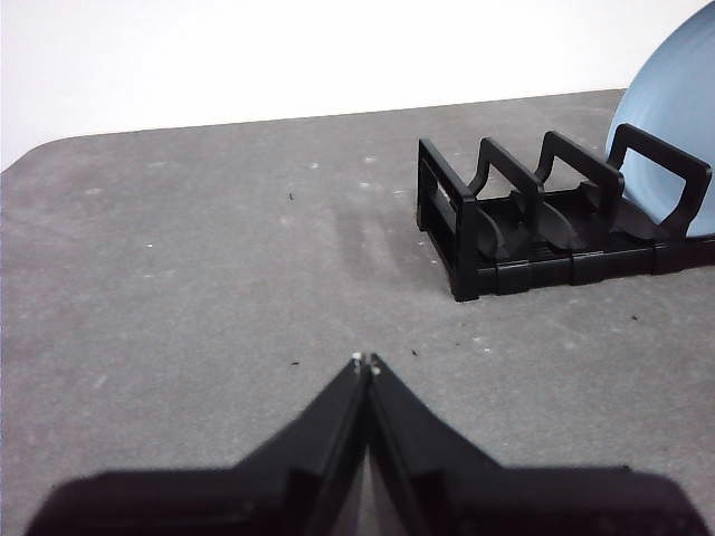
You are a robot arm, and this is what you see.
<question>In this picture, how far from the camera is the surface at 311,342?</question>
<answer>32.6 cm or so.</answer>
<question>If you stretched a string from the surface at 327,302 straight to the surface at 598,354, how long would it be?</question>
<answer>Looks like 17.8 cm.</answer>
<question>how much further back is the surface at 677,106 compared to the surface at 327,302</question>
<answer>Approximately 7.2 cm.</answer>
